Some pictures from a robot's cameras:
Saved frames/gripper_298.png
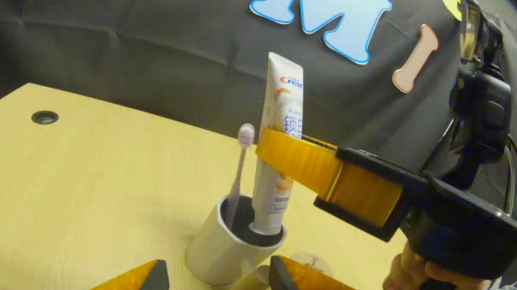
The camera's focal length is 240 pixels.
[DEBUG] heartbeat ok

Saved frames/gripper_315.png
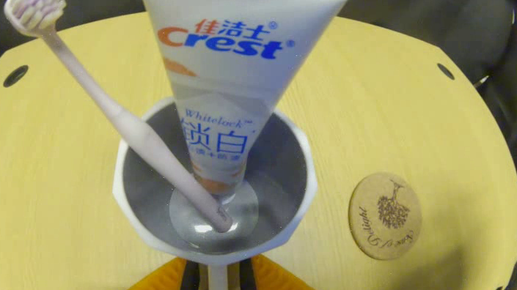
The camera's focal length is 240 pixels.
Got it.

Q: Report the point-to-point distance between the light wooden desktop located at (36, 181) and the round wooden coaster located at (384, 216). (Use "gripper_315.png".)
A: 36.1 cm
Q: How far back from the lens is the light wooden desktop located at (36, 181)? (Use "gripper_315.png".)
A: 15.6 cm
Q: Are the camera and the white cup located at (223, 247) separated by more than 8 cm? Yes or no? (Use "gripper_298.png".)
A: yes
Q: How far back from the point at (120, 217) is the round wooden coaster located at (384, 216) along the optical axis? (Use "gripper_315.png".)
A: 4.3 cm
